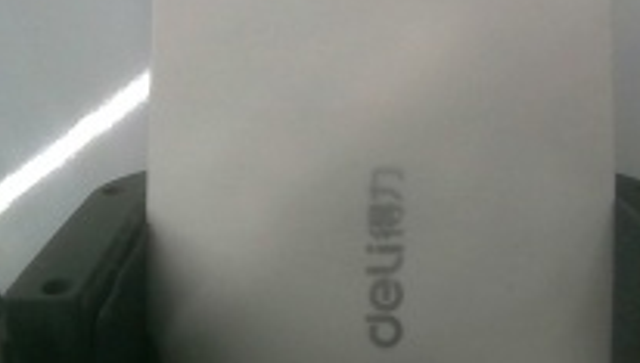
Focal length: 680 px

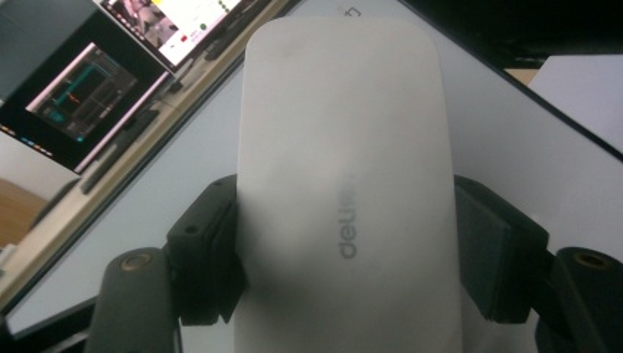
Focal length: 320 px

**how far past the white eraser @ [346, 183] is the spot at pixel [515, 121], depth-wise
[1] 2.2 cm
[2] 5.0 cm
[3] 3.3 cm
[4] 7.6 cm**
3

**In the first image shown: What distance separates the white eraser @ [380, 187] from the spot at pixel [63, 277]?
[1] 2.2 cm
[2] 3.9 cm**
2

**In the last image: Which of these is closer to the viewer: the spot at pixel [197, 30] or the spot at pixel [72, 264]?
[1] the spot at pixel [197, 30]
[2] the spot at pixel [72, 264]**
2

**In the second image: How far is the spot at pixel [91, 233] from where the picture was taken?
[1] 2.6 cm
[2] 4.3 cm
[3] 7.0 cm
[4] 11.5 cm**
4

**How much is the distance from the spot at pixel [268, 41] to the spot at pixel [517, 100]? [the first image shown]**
3.3 cm.

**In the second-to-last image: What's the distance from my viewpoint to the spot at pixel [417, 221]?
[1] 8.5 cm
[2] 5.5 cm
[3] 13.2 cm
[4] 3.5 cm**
1

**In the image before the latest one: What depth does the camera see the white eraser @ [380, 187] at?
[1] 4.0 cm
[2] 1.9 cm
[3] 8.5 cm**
3

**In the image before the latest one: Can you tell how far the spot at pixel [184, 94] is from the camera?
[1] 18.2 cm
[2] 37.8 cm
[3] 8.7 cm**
3

